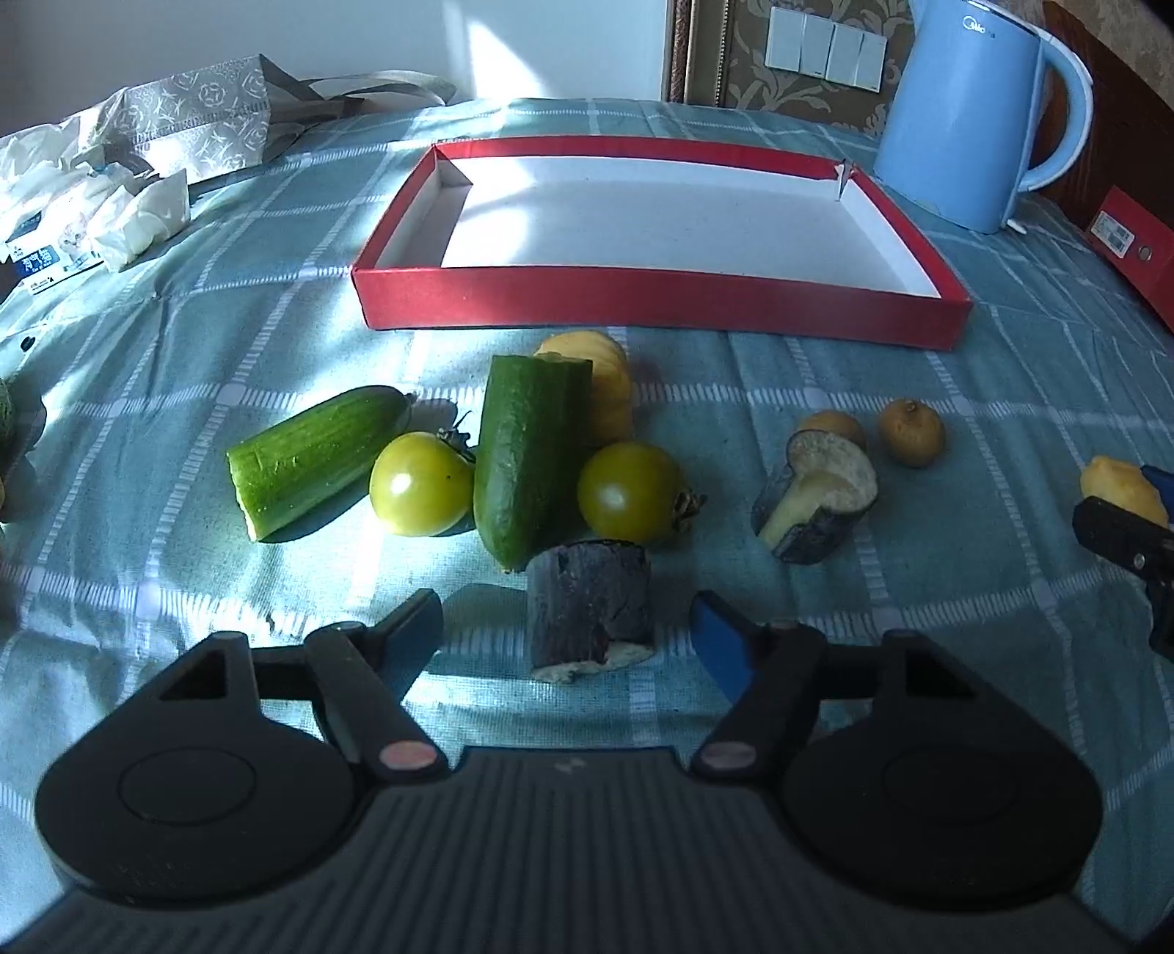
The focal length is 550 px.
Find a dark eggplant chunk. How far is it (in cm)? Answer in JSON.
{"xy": [591, 613], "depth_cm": 13.2}
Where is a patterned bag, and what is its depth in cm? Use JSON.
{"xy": [184, 125], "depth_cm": 36.4}
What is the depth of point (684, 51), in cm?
51.3
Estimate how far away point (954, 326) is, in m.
0.232
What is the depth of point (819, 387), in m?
0.230
